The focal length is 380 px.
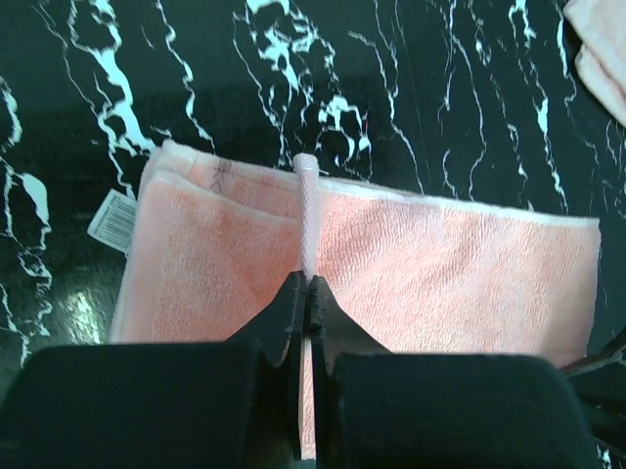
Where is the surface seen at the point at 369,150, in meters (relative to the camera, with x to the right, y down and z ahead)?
(0.038, -0.060, 0.263)

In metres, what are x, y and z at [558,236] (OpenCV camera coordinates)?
(0.201, -0.001, 0.310)

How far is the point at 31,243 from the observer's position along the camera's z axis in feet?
0.640

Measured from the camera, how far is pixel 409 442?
0.030 m

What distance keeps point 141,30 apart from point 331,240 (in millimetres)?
163

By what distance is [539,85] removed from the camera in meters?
0.319

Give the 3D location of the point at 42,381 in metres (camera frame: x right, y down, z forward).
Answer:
(-0.023, 0.012, 0.032)

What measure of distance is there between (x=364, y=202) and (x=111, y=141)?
6.00 inches

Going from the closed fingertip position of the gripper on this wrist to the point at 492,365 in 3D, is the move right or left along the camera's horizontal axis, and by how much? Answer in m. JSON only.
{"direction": "right", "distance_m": 0.018}

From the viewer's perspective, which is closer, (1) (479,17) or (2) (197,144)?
(2) (197,144)

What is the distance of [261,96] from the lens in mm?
236

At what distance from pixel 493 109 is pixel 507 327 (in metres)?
0.173

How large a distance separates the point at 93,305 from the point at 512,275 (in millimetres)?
289

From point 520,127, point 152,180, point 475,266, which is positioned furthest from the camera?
point 520,127

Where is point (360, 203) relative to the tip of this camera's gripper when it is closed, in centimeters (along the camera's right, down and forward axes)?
(3.2, -4.2, 9.9)

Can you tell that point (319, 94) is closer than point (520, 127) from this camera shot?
Yes

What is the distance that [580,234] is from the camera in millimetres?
318

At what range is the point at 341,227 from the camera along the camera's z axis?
24.5 cm

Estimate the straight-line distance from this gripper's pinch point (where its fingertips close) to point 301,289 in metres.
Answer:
0.023

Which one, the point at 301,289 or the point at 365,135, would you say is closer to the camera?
the point at 301,289

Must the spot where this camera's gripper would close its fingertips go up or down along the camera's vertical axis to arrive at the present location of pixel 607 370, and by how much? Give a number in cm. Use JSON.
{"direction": "down", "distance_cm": 7.4}

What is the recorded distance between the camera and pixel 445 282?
10.79 inches

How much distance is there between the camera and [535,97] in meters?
0.317

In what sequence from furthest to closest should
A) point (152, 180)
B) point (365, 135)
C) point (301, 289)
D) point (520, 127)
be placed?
point (520, 127) > point (365, 135) > point (152, 180) > point (301, 289)

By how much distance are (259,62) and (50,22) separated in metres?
0.111

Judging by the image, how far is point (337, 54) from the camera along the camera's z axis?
25.4cm

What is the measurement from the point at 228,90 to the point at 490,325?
251 mm
